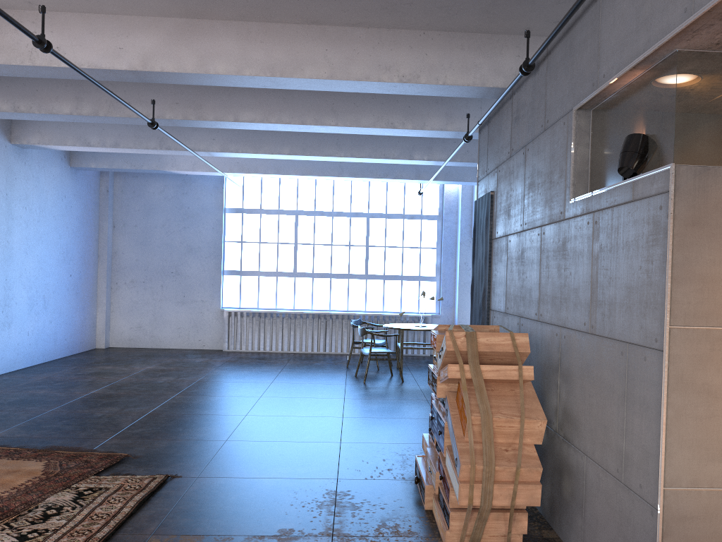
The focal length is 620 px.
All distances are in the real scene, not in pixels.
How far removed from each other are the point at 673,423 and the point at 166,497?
3.45 meters

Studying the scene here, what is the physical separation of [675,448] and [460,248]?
34.1 ft

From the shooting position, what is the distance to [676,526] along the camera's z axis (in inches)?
107

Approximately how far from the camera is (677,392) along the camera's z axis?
8.88 feet

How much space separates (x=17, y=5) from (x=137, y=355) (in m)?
7.51

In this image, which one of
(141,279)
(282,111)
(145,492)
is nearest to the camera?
(145,492)

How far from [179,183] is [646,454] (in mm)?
11986

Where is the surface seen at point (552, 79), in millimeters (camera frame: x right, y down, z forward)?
(1163, -1448, 4410)

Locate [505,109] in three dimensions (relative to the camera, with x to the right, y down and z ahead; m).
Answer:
(1.09, -1.63, 5.82)

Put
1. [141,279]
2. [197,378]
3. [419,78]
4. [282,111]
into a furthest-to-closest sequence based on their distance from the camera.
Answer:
[141,279], [197,378], [282,111], [419,78]

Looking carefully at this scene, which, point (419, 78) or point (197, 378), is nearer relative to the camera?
point (419, 78)

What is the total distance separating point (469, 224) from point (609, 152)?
9.39m

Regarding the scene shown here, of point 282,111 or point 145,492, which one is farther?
point 282,111

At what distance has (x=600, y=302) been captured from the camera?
3430 mm

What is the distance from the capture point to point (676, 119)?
9.49ft

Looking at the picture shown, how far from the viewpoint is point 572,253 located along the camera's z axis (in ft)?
12.8

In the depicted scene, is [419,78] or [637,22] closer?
[637,22]

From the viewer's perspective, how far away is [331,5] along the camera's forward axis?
5441mm

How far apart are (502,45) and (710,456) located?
445cm

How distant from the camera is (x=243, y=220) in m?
13.3

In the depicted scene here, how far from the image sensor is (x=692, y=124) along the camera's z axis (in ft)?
9.50

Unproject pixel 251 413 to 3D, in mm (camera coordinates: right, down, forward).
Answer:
(-1572, 1492, 7212)

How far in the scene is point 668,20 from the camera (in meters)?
2.76
